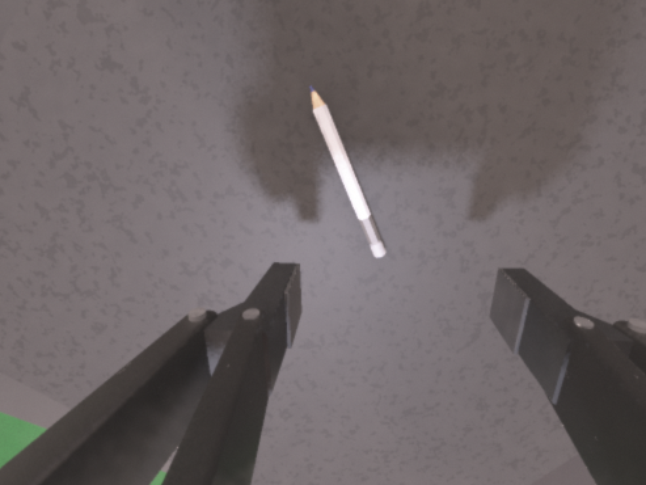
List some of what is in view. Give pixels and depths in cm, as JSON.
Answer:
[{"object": "pencil", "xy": [346, 173], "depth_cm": 15.6}]

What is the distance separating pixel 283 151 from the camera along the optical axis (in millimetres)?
161

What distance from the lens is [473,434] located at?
0.23 m

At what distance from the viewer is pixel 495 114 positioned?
0.14 metres

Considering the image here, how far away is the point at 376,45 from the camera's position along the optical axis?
13.7cm

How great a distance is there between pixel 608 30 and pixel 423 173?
11.0 centimetres

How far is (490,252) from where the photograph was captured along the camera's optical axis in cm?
17.5

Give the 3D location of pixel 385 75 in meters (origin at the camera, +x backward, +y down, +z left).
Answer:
(-0.142, -0.084, -0.032)

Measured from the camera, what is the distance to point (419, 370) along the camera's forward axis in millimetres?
213

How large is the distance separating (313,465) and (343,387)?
0.08m

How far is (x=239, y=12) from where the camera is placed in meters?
0.14

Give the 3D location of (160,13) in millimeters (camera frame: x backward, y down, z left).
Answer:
(-140, -106, 75)

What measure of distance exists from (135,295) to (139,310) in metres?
0.01

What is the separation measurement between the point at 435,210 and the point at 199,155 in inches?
5.21

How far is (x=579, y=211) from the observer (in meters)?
0.16
